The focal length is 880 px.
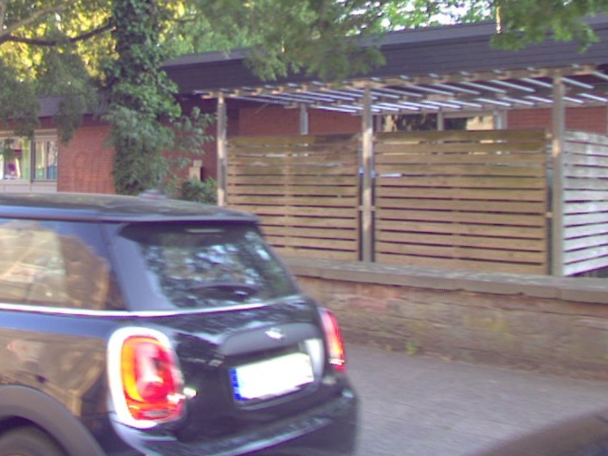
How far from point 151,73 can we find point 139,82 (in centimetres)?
26

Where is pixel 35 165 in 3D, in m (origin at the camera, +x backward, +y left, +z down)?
(-28.90, 9.12, -2.04)

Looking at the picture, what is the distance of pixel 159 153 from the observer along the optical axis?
13.0 metres

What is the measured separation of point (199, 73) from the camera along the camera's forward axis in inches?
793

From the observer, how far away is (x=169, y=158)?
43.1ft

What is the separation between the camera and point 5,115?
21.3 m

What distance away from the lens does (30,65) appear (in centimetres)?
2390

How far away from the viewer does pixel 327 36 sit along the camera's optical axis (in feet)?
29.8

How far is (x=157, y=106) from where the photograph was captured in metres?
13.8

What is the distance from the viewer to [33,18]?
872 inches

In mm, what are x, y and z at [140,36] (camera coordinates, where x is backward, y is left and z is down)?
(-13571, 2564, -2945)

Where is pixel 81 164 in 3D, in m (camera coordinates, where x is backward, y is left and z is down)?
(-27.38, 7.08, -1.95)

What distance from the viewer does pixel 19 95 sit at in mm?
19867
